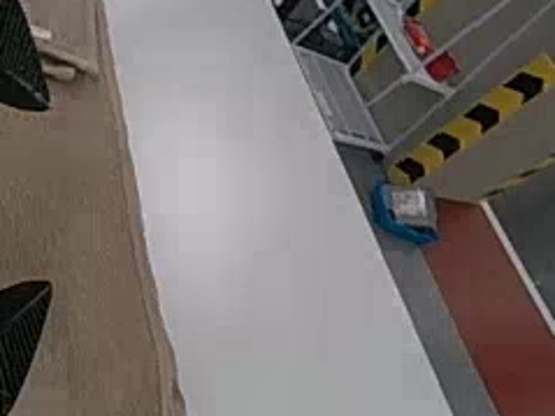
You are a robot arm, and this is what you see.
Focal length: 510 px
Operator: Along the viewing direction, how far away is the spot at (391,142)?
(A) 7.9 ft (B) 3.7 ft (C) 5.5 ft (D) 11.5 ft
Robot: (A) 7.9 ft
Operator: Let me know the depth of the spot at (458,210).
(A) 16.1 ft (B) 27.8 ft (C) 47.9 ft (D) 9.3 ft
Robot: (D) 9.3 ft
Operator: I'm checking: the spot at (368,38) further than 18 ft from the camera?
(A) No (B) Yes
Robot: (A) No
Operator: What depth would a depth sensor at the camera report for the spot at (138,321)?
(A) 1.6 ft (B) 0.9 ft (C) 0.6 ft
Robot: (B) 0.9 ft
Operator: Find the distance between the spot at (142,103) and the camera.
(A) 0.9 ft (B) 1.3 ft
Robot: (B) 1.3 ft
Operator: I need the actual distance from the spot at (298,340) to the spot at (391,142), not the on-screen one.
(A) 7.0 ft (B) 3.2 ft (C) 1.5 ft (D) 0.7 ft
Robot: (A) 7.0 ft
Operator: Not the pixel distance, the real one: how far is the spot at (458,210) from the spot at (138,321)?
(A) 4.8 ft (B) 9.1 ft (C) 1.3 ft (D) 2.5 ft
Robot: (B) 9.1 ft
